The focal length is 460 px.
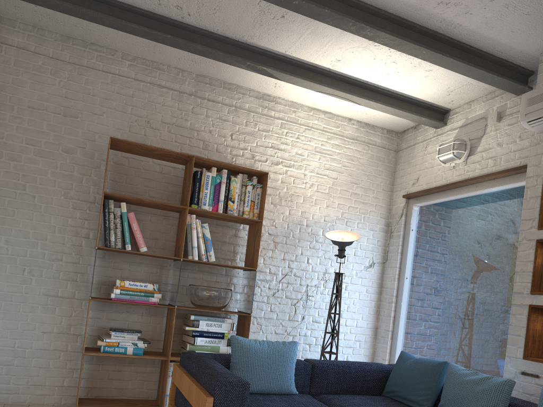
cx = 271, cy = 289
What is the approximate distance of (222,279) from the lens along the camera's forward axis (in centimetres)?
433

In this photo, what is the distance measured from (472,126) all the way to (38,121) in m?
3.64

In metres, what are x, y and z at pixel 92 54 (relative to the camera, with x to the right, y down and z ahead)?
(-1.50, -1.96, 3.86)

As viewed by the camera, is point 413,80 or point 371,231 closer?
point 413,80

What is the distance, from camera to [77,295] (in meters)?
3.87

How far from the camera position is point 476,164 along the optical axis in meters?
3.93

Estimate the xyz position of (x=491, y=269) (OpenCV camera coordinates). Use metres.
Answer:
(1.80, -0.16, 3.78)

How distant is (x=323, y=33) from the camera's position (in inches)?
131

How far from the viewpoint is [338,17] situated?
9.51ft

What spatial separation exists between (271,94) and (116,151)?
1580 mm

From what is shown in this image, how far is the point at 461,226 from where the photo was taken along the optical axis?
4149 millimetres

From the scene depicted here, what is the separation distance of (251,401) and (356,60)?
2737 millimetres

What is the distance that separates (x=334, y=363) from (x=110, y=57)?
3168 mm

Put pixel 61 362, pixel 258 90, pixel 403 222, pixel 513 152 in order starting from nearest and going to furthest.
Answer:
pixel 513 152, pixel 61 362, pixel 258 90, pixel 403 222

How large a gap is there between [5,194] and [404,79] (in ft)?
11.1

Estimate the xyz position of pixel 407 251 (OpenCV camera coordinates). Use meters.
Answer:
(1.39, -0.39, 4.71)

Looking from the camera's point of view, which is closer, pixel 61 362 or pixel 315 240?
pixel 61 362

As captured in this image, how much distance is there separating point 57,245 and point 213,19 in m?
2.13

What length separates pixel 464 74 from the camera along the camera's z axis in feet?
11.1

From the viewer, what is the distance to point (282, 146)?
451 centimetres

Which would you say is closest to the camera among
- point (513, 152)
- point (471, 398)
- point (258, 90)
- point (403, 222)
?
point (471, 398)

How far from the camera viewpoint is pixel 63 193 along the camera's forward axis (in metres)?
3.81

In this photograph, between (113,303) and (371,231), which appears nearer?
(113,303)
